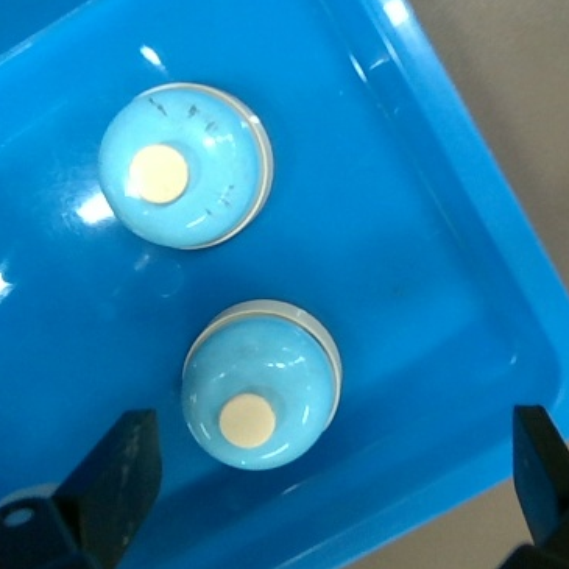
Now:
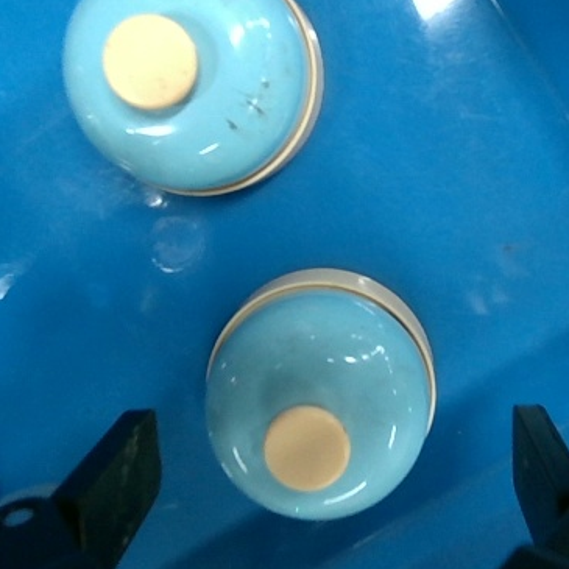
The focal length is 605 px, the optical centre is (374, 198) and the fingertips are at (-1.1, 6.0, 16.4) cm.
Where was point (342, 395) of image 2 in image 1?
[273, 387]
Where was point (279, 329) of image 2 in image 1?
[234, 342]
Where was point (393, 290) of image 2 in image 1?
[316, 317]
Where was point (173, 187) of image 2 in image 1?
[168, 245]
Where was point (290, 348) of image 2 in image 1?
[241, 355]
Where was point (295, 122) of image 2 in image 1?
[251, 205]
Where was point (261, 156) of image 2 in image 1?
[227, 227]
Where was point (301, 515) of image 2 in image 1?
[245, 466]
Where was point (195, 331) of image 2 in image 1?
[176, 339]
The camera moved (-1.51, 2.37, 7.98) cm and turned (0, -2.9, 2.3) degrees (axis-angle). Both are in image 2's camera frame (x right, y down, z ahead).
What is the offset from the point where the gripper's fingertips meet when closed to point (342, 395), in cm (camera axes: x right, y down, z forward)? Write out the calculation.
In image 1: (273, 387)
Lens distortion: small
Without the rotation = (273, 387) rotated by (0, 2.9, -2.3) degrees = (312, 389)
Parallax in x = 312 − 342 = -30 px
Pixels from centre = 312 − 374 = -62 px
Depth = (focal length × move right − pixels from centre × move ahead) / parallax = (605 × (-1.51) − (-62) × 7.98) / (-30) = (-913.55 − (-494.76)) / (-30) = -418.79 / (-30) = 14.0 cm
Right of the camera = (x − centre x) × depth / focal length = (342 − 374) × 14.0 / 605 = -0.7 cm
Down from the camera = (y − centre y) × depth / focal length = (395 − 198) × 14.0 / 605 = 4.6 cm
Offset = (right, down, depth) − fingertips = (-0.7, 4.6, 14.0) − (-1.1, 6.0, 16.4) = (0.4, -1.4, -2.4) cm
Between the fingers? maybe
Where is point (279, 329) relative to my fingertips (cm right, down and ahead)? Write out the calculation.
In image 1: (234, 342)
Lens distortion: small, but the point shifts too little to triangulate reliably
Estimated depth ≈ 15.0 cm
Right of the camera = (x − centre x) × depth / focal length = (279 − 374) × 15.0 / 605 = -2.4 cm
Down from the camera = (y − centre y) × depth / focal length = (329 − 198) × 15.0 / 605 = 3.2 cm
Offset = (right, down, depth) − fingertips = (-2.4, 3.2, 15.0) − (-1.1, 6.0, 16.4) = (-1.3, -2.8, -1.4) cm
Between the fingers? no
